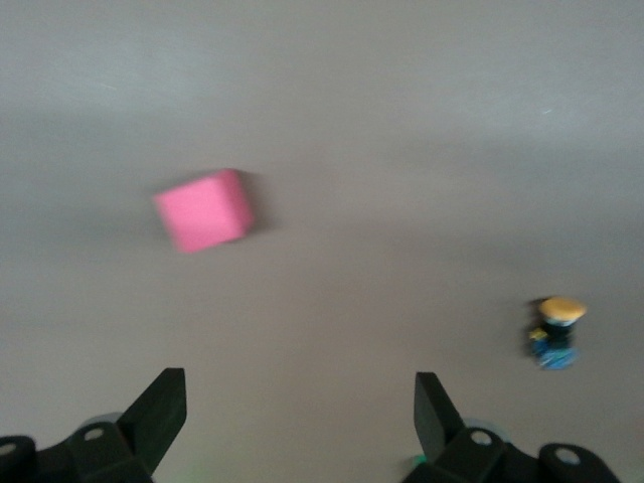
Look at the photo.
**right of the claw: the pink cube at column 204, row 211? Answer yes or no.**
No

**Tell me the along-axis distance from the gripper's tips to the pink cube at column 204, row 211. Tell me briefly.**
19.7 cm from the fingertips.

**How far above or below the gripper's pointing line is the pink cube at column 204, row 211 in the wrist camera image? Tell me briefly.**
I'd say 7.6 cm up.

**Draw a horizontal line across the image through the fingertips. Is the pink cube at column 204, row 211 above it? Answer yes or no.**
Yes.

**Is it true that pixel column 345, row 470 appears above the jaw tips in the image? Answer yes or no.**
No.

